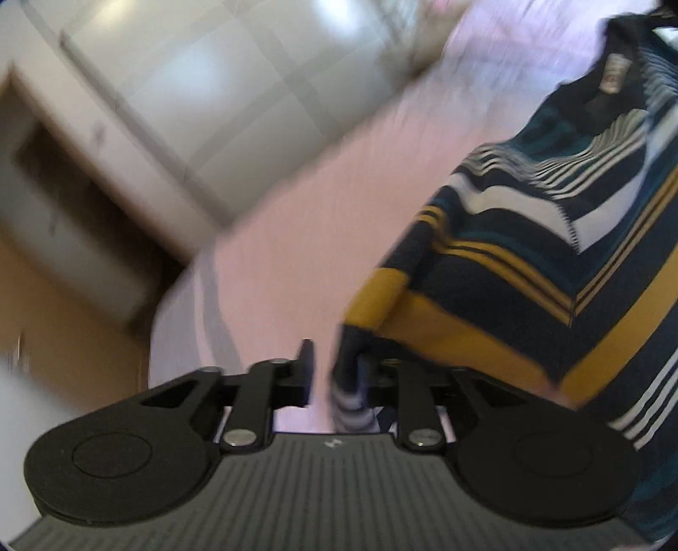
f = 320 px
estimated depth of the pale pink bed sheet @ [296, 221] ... 0.85 metres
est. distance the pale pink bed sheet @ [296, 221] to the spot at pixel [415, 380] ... 0.80 metres
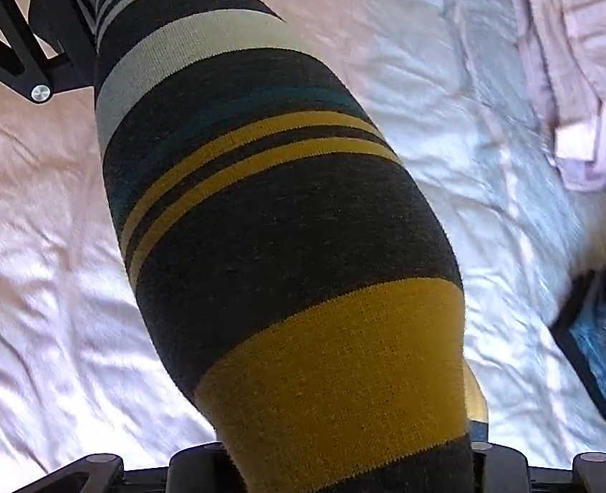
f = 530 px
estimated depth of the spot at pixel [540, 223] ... 0.83 metres
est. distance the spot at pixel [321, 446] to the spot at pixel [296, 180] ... 0.04 metres
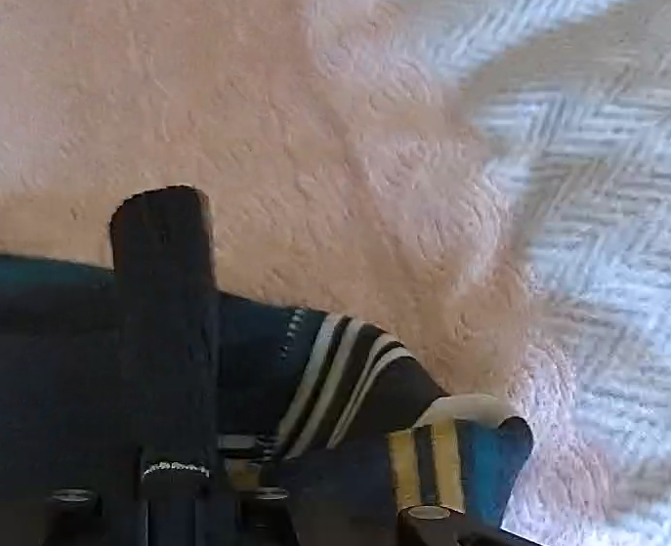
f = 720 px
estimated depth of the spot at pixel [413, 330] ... 0.25 metres
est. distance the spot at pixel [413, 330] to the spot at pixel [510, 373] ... 0.04 metres
